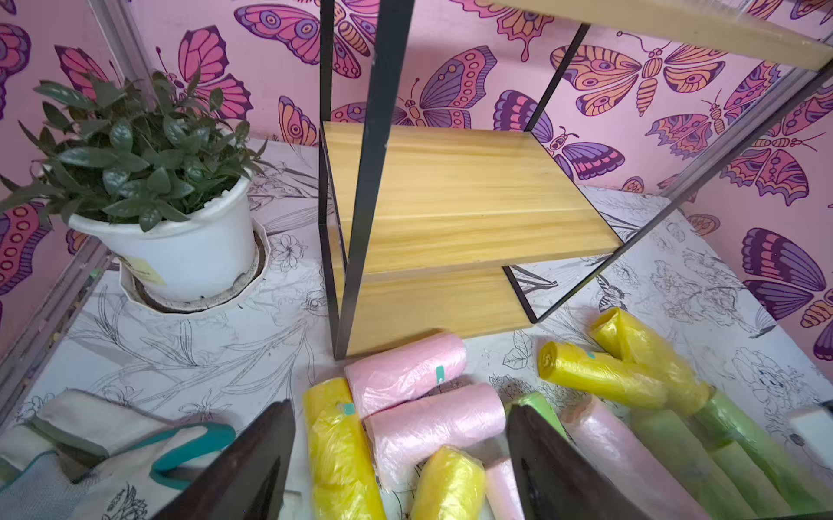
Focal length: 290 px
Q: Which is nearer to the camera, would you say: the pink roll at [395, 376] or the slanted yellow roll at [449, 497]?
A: the slanted yellow roll
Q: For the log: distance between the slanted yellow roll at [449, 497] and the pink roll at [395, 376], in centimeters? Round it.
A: 11 cm
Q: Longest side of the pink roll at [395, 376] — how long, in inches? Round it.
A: 5 in
